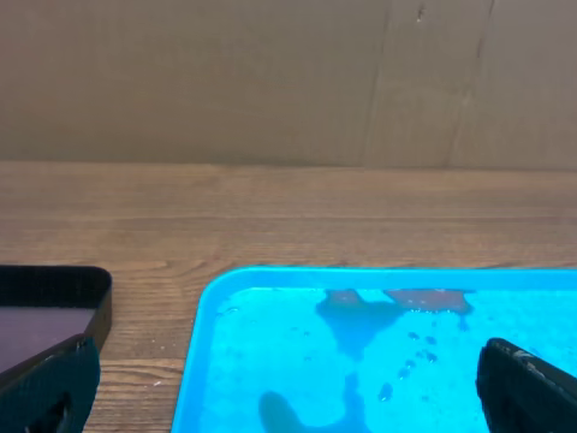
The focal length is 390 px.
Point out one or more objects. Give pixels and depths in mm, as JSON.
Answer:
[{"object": "maroon tray", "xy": [11, 284], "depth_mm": 313}]

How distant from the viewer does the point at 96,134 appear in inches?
23.57

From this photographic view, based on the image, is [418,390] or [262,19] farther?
[262,19]

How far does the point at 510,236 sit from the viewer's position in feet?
1.53

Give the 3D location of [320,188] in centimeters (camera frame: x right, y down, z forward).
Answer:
(4.5, -4.0, 55.7)

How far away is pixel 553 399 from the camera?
0.07 meters

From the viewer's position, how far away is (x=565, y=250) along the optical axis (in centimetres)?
44.5

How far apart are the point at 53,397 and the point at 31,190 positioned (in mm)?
528

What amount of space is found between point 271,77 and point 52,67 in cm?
31.0

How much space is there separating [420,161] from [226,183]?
31.4 centimetres

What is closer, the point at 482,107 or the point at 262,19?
the point at 262,19

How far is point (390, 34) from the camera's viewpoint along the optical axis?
52.7cm

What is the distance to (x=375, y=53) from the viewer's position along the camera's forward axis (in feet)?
1.77

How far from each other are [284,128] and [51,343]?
0.42 m

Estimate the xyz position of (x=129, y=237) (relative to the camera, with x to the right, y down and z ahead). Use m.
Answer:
(-0.175, 0.023, 0.427)

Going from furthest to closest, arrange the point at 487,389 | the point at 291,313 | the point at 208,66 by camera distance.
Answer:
1. the point at 208,66
2. the point at 291,313
3. the point at 487,389

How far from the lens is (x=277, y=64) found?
0.55 m

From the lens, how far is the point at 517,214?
51.5 cm
